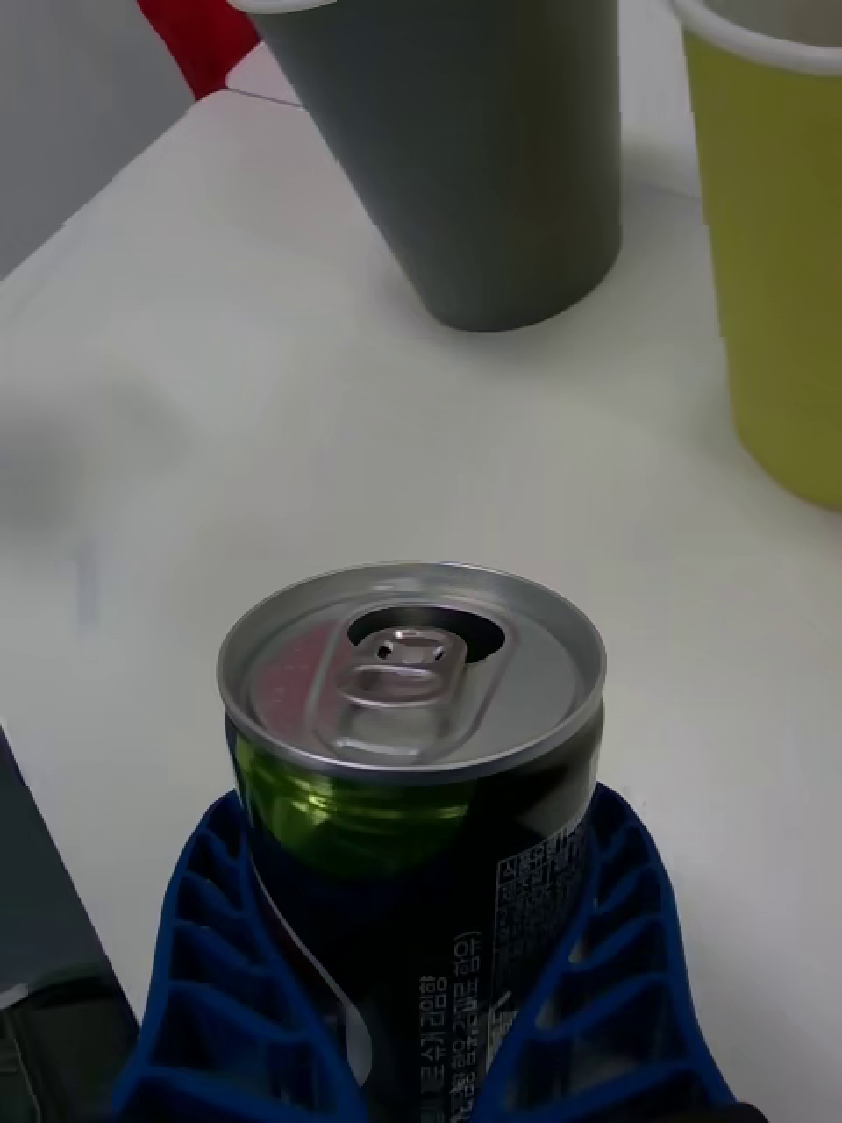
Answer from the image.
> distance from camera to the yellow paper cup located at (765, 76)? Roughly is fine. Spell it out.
Eighteen centimetres.
